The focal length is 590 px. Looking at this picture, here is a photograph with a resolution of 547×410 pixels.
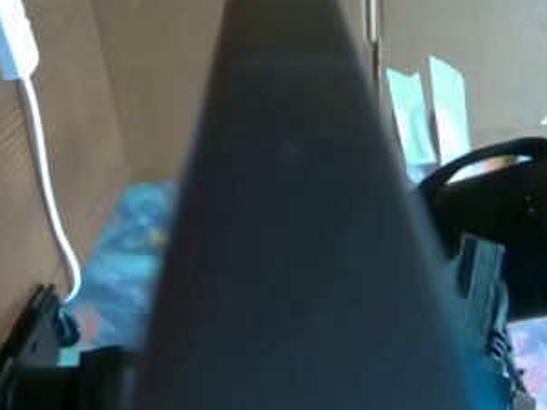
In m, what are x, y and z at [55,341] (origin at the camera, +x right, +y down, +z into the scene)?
(-0.246, 0.154, 0.658)

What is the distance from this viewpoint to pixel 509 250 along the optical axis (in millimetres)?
215

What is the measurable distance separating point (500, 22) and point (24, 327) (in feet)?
2.608

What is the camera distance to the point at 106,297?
3.752ft

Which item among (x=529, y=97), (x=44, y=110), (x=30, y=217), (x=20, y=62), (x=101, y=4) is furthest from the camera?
(x=529, y=97)

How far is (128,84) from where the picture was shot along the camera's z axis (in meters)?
0.974

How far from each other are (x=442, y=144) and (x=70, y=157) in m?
0.597

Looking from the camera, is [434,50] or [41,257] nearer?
[41,257]

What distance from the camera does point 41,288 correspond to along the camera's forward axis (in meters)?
0.679

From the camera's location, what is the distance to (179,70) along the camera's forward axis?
0.958 m

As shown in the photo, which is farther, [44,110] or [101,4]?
[101,4]

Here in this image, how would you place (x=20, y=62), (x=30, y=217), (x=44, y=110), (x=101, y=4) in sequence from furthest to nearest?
(x=101, y=4)
(x=44, y=110)
(x=30, y=217)
(x=20, y=62)

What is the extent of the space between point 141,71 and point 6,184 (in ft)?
1.336

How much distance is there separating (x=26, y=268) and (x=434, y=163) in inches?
26.58

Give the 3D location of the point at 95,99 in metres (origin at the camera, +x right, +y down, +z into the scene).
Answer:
(-0.277, -0.165, 0.899)

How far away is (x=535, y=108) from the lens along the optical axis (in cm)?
98.3

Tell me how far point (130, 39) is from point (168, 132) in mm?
169

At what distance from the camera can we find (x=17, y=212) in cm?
63.8

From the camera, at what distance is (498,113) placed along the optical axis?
0.986 meters

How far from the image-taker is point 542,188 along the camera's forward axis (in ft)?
0.691

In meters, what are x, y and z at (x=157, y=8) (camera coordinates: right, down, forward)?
(-0.183, -0.311, 0.912)

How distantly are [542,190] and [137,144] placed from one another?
884 millimetres

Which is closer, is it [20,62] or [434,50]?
[20,62]
